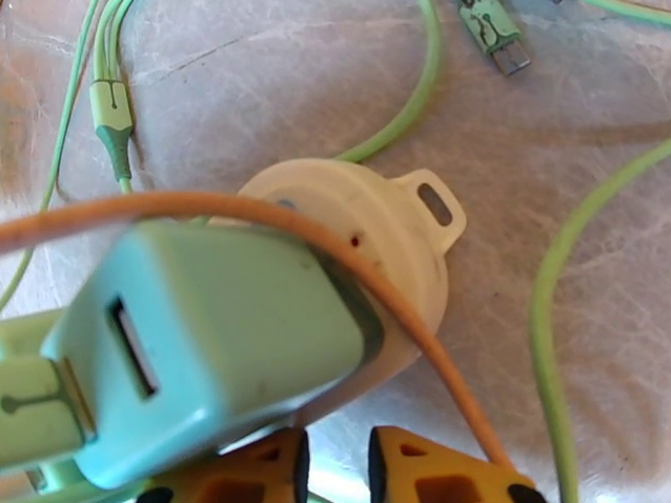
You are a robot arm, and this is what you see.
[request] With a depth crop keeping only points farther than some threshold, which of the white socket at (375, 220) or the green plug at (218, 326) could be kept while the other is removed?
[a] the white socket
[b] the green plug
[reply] a
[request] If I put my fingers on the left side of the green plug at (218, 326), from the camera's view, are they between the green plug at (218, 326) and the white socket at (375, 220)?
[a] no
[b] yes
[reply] a
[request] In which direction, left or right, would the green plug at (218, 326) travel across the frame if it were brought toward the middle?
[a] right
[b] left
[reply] a
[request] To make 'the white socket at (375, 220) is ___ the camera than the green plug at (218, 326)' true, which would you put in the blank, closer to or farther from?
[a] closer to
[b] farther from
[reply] b
